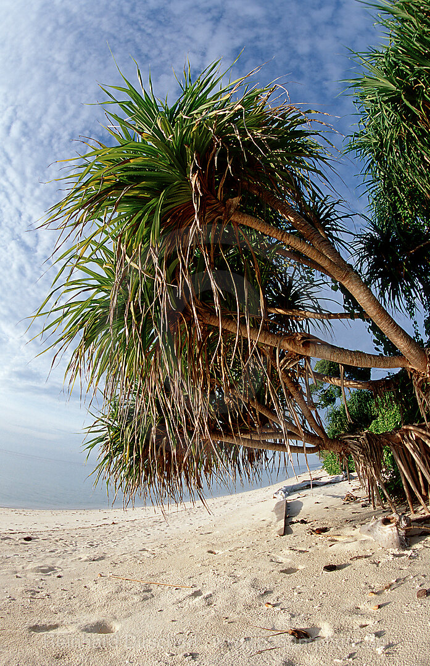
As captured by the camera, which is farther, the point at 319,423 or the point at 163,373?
the point at 319,423

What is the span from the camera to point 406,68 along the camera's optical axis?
9.25ft

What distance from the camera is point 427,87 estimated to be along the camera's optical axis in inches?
108

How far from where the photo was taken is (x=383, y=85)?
9.38ft

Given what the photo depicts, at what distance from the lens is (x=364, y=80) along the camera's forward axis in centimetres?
307

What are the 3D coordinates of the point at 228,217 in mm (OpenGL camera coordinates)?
(82, 692, -2490)

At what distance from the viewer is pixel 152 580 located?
3.32 meters

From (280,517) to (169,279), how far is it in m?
3.54

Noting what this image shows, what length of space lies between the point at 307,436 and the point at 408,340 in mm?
1266

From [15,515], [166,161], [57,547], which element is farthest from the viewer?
[15,515]

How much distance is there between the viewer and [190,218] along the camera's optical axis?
2.49 metres

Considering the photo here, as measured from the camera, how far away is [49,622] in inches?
97.0

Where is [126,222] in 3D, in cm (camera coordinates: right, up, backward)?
(-51, 63, -237)

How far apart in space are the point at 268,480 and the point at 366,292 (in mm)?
2695

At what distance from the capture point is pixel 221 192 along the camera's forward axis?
7.87 feet

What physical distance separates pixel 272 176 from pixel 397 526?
2511 mm

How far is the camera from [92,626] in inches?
95.1

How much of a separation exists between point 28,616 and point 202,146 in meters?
2.99

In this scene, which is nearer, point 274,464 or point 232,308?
point 232,308

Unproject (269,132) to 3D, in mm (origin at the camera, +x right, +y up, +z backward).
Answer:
(330, 1216, -2514)

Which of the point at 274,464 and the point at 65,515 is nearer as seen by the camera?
the point at 274,464

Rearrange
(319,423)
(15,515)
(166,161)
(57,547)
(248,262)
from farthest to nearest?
(15,515) > (57,547) > (319,423) > (248,262) > (166,161)

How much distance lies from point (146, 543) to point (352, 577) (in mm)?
3464
